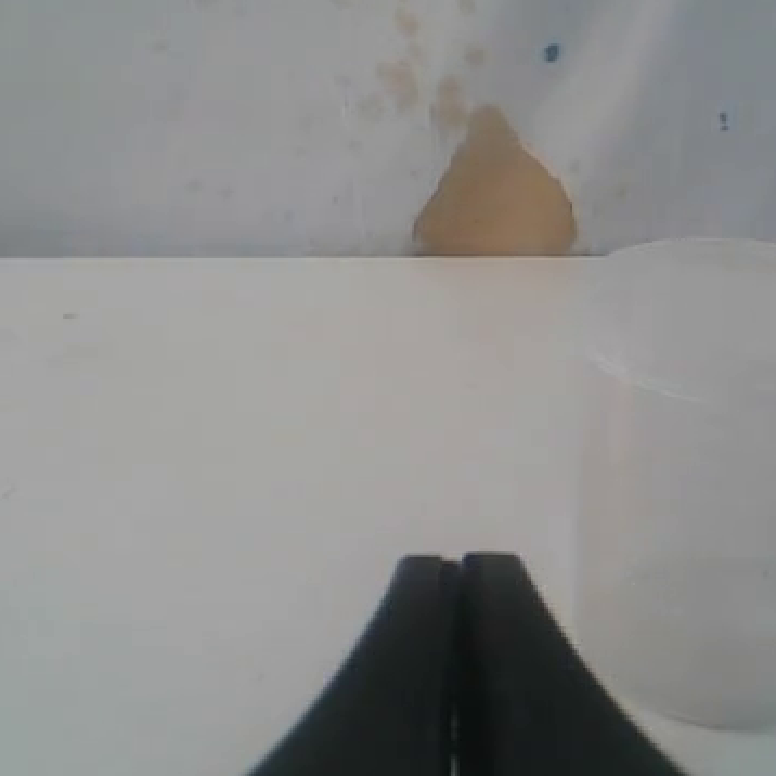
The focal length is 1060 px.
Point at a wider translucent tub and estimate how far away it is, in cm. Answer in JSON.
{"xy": [725, 488], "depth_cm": 27.9}
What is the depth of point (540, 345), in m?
0.538
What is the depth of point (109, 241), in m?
0.631
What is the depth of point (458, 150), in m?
0.609
